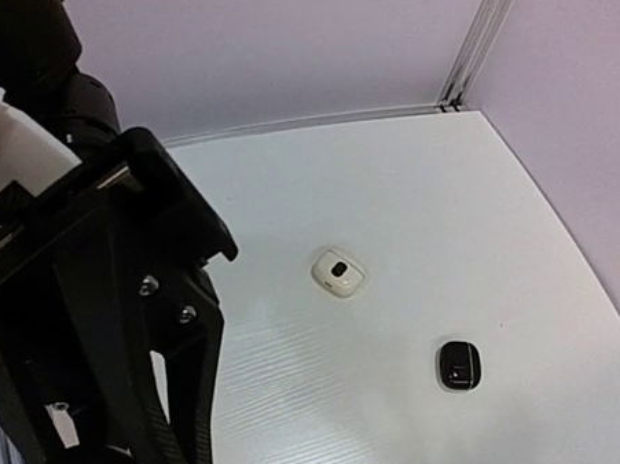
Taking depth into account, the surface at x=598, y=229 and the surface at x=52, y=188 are sixty-six centimetres apart.
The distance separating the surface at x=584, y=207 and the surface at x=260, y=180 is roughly forty-six centimetres.
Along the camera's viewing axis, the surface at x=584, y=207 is fifty-nine centimetres out.
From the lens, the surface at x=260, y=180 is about fifty-eight centimetres away.
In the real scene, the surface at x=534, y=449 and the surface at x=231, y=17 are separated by sixty-two centimetres, point to point.
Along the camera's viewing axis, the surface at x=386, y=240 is fifty-six centimetres out.
